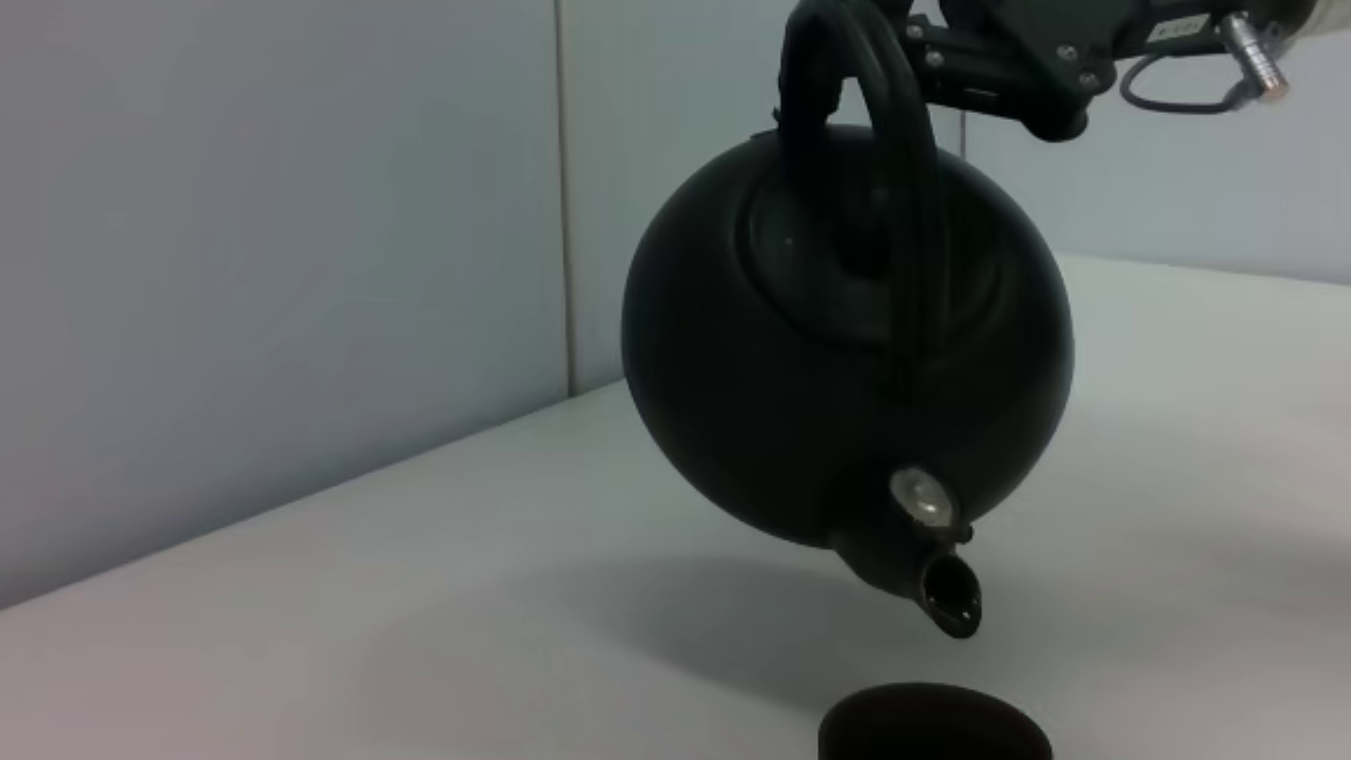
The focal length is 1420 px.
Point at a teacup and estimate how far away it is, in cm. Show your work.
Position in the image: (933, 744)
Opposite edges: (819, 735), (1045, 735)
Span in the image = 1045 − 819 = 226 px
Real span ≈ 5.0 cm
Distance = focal length × real span / span in the image = 1420 × 5.0 / 226 = 31.4 cm
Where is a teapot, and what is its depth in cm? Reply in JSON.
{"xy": [833, 368], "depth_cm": 34.5}
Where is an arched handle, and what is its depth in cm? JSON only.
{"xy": [898, 143], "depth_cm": 33.1}
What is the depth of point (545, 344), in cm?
65.0
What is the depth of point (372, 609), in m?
0.456
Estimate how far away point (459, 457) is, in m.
0.592
